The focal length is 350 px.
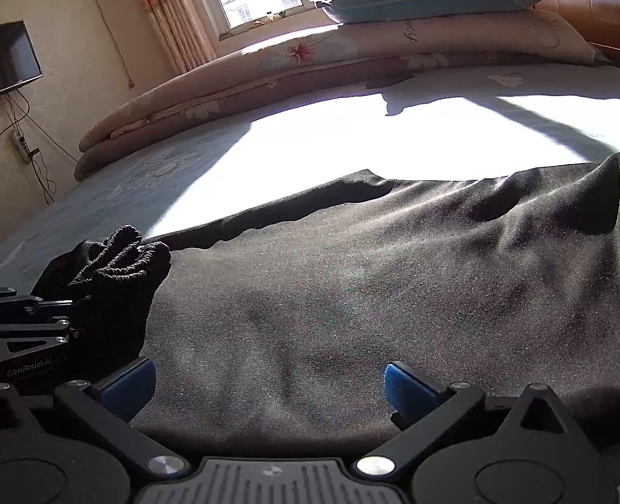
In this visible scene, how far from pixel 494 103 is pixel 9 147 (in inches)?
79.80

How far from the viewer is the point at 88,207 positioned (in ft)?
2.222

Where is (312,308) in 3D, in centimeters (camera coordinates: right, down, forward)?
(0.2, 3.4, 21.2)

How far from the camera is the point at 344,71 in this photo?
3.085 feet

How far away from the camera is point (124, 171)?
2.867 ft

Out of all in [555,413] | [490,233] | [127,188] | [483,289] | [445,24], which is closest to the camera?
[555,413]

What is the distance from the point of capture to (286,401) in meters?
0.165

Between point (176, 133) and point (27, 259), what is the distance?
73.0 cm

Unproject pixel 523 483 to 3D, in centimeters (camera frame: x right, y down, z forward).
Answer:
(3.9, 3.9, 4.5)

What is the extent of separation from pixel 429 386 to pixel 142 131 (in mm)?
1337

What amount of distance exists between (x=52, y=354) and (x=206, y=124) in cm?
103.8

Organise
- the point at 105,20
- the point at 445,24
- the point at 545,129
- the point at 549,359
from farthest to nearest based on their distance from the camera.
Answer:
1. the point at 105,20
2. the point at 445,24
3. the point at 545,129
4. the point at 549,359

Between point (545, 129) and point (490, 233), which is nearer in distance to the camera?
point (490, 233)

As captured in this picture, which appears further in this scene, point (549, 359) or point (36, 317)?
point (36, 317)

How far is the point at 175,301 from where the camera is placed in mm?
261

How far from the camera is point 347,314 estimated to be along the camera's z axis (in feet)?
0.655

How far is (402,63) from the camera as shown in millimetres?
898

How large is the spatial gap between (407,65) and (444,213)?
0.849m

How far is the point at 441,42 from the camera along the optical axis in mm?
829

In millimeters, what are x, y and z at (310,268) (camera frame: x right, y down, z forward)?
(0, 12, 244)

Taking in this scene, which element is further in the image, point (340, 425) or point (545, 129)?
point (545, 129)

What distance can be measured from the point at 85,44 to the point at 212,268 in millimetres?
2555

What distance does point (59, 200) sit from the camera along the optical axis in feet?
3.266
